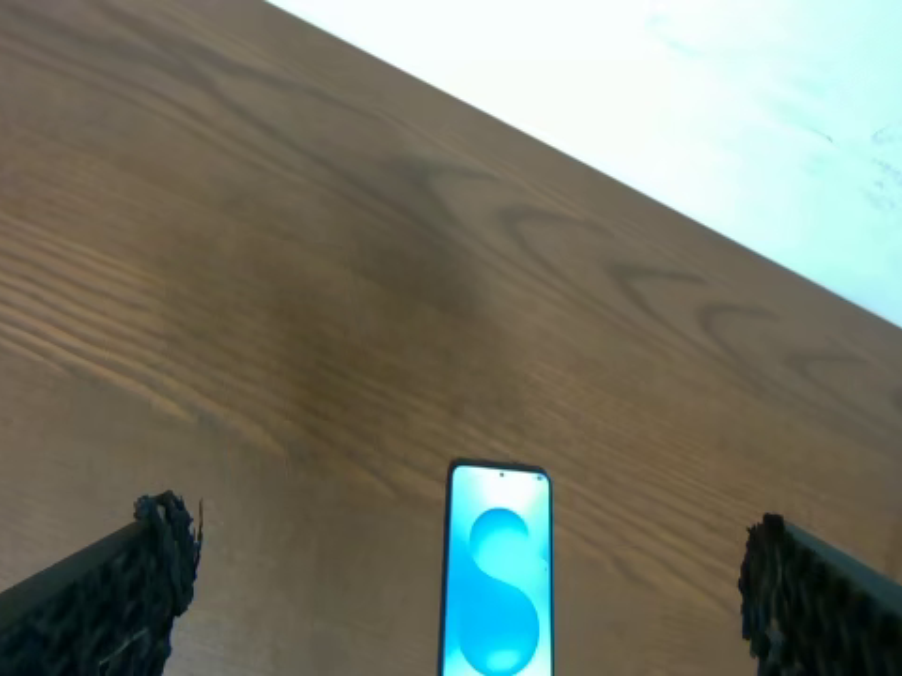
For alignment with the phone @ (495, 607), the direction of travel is right.
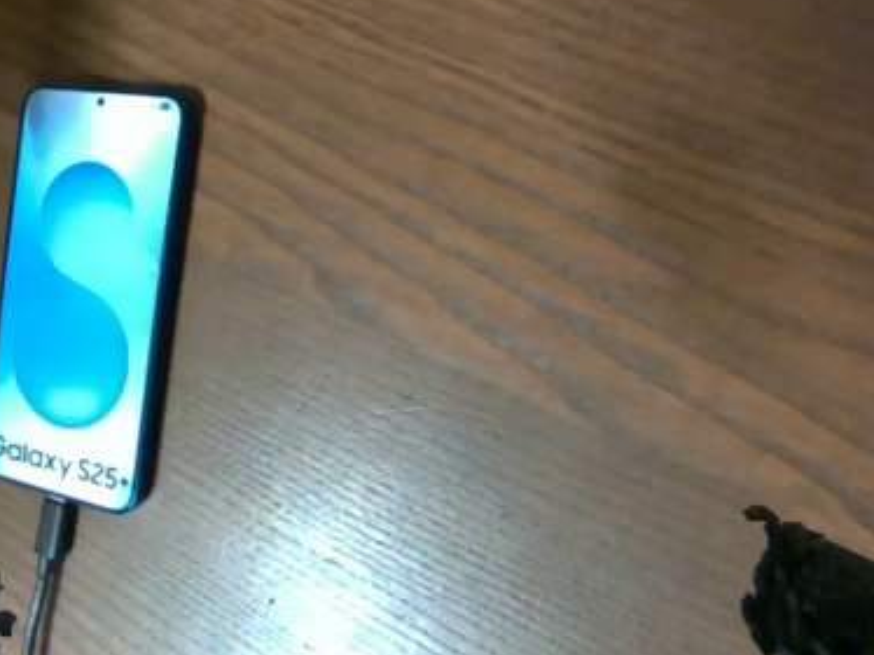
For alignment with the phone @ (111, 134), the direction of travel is left.
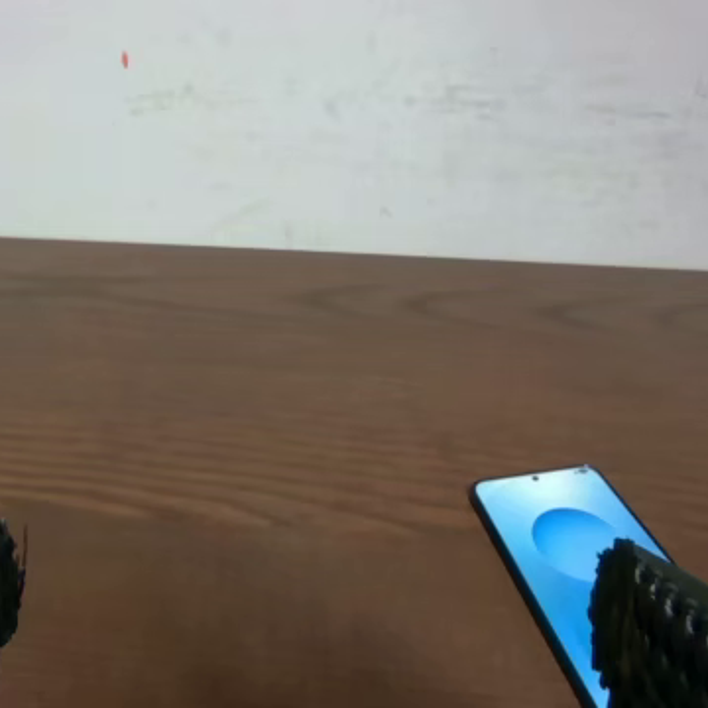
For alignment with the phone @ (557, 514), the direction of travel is right.
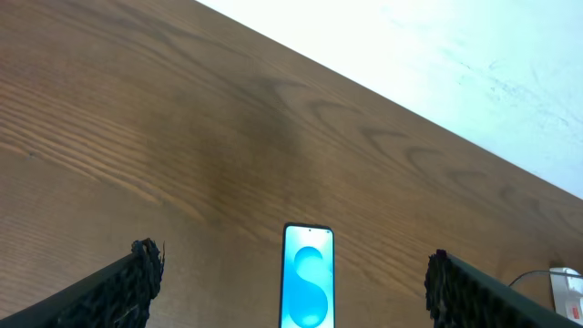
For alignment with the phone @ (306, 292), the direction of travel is right.
